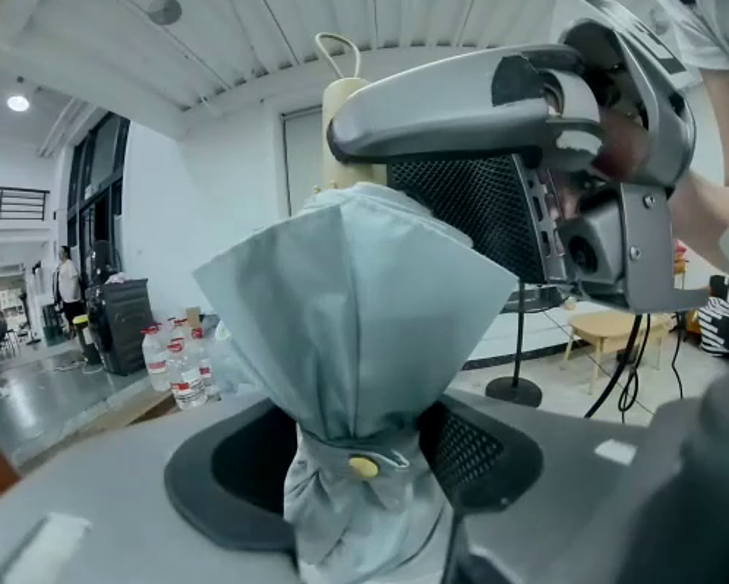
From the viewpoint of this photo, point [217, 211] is 1.7m away.
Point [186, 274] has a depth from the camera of 1.8m.
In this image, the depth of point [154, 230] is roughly 1.8m.
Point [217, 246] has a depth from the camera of 1.8m.
